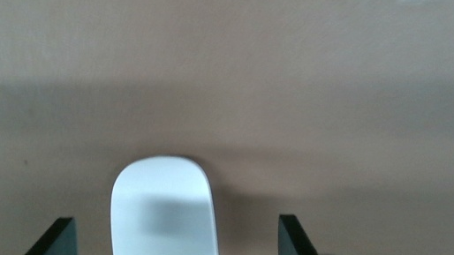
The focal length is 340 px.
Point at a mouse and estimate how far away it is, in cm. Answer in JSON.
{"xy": [161, 211], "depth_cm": 19.4}
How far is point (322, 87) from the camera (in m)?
0.189
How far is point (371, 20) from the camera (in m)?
0.183
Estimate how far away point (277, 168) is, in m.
0.195
